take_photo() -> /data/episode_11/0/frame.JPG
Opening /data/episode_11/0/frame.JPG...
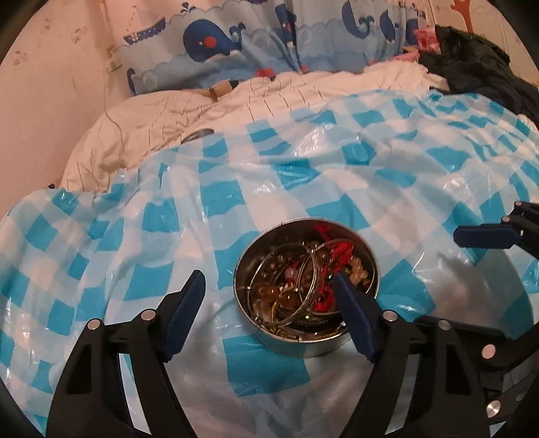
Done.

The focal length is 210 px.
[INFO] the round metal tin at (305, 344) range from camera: 10 cm
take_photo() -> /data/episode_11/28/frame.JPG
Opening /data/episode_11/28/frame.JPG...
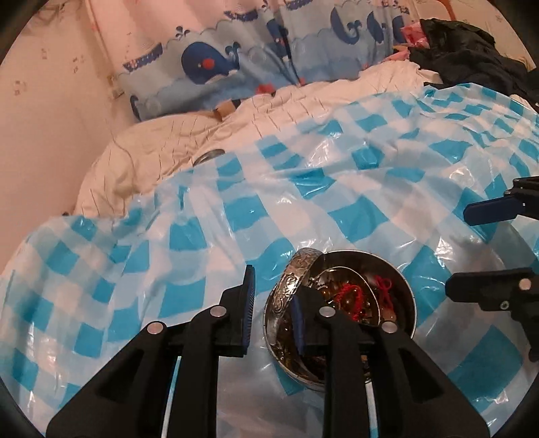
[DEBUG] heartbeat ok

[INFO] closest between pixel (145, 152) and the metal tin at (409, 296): The metal tin at (409, 296)
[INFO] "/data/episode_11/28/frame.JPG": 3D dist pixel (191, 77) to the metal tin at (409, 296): 101 cm
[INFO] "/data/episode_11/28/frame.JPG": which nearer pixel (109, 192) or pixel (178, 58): Pixel (109, 192)
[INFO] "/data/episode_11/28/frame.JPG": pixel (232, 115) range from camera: 74 cm
